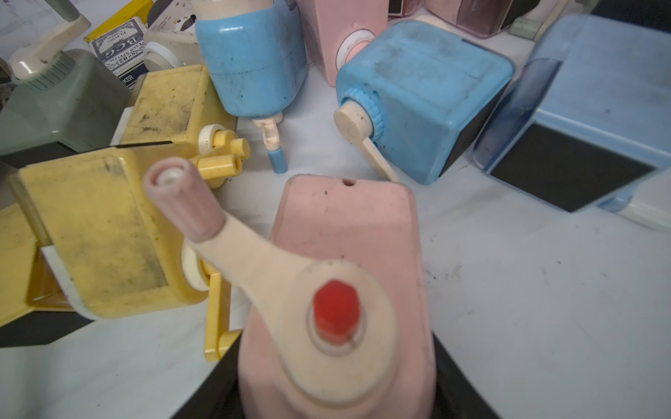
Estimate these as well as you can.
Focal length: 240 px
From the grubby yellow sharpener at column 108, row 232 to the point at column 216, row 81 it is 0.103 m.
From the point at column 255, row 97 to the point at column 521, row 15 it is 0.225 m.
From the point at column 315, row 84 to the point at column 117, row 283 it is 0.186 m.
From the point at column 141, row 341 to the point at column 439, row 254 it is 0.186 m.
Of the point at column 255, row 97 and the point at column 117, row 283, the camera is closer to the point at column 117, row 283.
